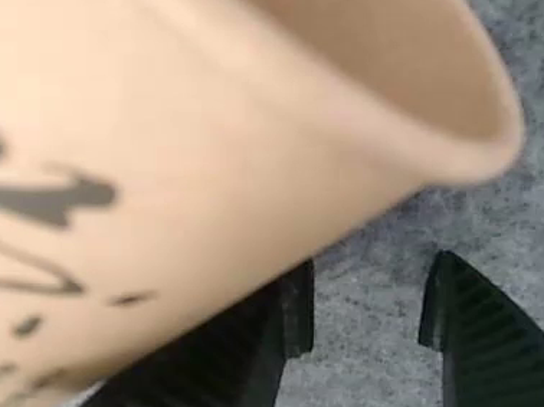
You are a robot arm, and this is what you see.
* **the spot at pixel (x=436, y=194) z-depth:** 12.0 cm
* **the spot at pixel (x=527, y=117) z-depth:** 11.2 cm
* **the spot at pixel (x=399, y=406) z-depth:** 14.1 cm
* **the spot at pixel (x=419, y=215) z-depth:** 12.2 cm
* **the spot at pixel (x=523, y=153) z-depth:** 11.5 cm
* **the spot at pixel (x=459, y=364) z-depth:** 9.6 cm
